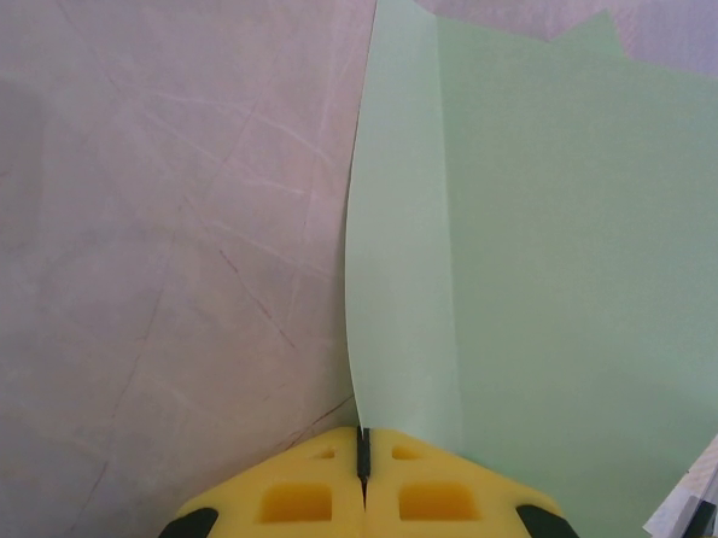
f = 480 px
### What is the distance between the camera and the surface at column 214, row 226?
The surface at column 214, row 226 sits about 6.9cm away.

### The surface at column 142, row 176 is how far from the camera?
The depth is 6.1cm.

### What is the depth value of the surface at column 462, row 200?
About 10.1cm from the camera.

